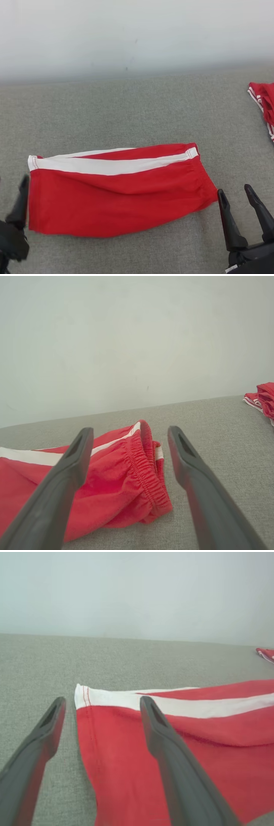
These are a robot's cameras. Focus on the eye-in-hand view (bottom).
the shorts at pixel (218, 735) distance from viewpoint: 23.2 centimeters
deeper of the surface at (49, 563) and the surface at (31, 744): The surface at (49, 563)
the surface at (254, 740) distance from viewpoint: 23.8 centimeters
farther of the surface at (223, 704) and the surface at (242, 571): The surface at (242, 571)
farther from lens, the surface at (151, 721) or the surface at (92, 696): The surface at (92, 696)
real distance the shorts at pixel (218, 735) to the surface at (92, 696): 15.7 centimeters
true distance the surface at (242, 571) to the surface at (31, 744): 73.4 centimeters
